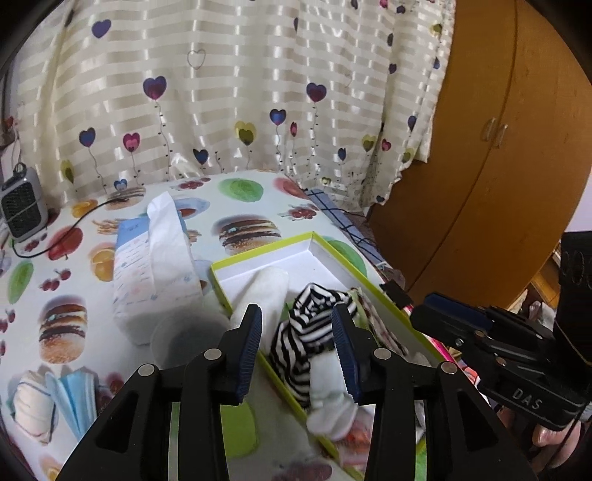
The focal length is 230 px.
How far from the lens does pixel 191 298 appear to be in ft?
0.568

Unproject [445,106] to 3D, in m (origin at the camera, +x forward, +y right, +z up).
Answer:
(0.605, 0.582, 0.563)

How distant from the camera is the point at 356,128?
71.1 centimetres

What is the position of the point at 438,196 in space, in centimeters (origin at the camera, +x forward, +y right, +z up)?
(77.0, 57.6, 22.2)

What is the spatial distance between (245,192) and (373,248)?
456mm

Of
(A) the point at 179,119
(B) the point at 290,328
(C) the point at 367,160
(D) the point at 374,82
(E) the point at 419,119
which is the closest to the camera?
(B) the point at 290,328

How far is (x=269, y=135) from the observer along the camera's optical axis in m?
0.572

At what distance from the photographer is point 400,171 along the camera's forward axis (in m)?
0.886

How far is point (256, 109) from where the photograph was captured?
51.5cm

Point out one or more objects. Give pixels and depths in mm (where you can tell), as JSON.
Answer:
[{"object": "clear plastic cup", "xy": [181, 340]}, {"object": "tissue pack", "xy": [155, 266], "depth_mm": 165}, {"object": "black-and-white striped sock", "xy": [307, 325], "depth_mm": 194}, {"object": "rolled white sock", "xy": [33, 407]}, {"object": "small heater", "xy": [22, 207]}]

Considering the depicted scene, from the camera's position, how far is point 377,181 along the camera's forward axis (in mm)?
880

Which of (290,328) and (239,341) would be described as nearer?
(239,341)

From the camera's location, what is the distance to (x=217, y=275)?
0.249m

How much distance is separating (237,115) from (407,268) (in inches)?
37.03

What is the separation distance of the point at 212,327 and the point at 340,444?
0.443ft

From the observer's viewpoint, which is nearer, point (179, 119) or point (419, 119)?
point (179, 119)

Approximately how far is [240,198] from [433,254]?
2.721 ft

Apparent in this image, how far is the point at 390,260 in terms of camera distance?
1065 mm
